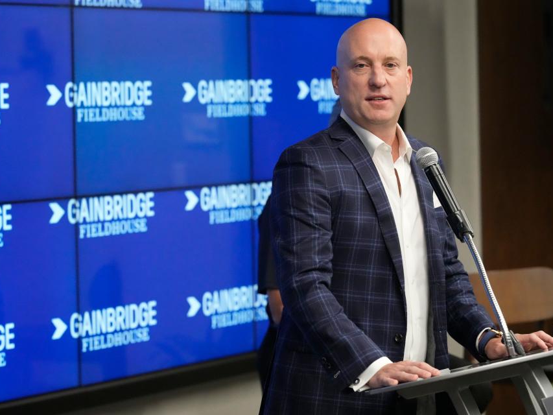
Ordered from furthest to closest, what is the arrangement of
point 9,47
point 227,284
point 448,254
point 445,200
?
point 227,284, point 9,47, point 448,254, point 445,200

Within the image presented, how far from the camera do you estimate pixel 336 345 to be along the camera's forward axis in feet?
10.9

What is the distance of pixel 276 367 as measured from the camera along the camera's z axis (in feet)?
12.5

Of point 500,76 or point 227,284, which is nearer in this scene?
point 227,284

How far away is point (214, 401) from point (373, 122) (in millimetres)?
3158

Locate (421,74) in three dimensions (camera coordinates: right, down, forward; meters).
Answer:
(0.67, -0.61, 7.85)

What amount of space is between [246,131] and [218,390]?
40.1 inches

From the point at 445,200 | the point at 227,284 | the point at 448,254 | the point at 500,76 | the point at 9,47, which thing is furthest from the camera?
the point at 500,76

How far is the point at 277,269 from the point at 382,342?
0.90 feet

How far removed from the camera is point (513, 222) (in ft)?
27.5

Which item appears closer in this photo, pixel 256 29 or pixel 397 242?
pixel 397 242

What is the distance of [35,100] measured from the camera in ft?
17.9

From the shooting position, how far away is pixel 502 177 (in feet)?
27.3

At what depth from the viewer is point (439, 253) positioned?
148 inches

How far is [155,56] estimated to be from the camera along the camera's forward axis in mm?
5979

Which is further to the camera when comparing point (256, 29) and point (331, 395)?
point (256, 29)

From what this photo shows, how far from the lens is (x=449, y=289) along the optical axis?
394 centimetres

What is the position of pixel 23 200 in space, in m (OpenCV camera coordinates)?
(-0.81, -0.02, 5.45)

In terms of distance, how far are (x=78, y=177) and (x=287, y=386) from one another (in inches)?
84.1

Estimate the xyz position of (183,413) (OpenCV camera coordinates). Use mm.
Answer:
(-354, 785, 6487)

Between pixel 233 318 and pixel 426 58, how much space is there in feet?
6.58

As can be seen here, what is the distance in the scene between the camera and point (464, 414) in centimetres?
326

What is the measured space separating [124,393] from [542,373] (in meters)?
2.79
